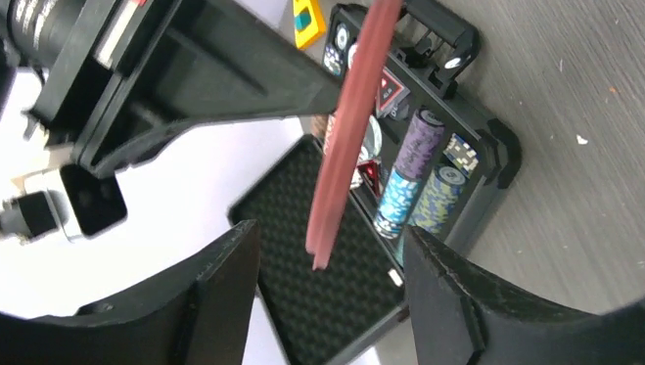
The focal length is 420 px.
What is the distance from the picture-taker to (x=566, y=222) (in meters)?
0.37

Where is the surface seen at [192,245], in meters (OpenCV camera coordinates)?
(-0.225, 0.108, 0.740)

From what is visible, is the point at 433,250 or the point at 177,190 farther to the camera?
the point at 177,190

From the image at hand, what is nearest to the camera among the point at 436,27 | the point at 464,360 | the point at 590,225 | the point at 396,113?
the point at 464,360

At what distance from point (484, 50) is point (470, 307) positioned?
0.40 meters

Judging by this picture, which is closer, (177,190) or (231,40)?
(231,40)

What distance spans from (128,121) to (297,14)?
24.38 inches

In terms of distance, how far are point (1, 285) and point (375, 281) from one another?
54.6 centimetres

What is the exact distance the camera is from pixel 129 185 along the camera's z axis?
742mm

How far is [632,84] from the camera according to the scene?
11.76 inches

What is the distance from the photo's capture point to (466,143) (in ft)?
1.25

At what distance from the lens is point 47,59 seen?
188 mm

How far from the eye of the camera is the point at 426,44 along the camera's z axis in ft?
1.49

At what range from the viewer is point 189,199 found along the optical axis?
0.77 m

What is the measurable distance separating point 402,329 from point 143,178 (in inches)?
20.02

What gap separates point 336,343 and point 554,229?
0.31 m

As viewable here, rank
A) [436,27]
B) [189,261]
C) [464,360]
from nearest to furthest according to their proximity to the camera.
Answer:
[464,360] < [189,261] < [436,27]

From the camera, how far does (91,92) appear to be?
0.19m

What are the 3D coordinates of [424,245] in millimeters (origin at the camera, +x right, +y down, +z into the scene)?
(29, 18, 119)

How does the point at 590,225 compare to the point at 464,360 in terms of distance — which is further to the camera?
the point at 590,225

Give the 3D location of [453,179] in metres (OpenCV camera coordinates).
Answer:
(0.128, -0.003, 0.409)

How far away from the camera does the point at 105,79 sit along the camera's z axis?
0.19 metres

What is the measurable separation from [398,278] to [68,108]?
1.395 ft
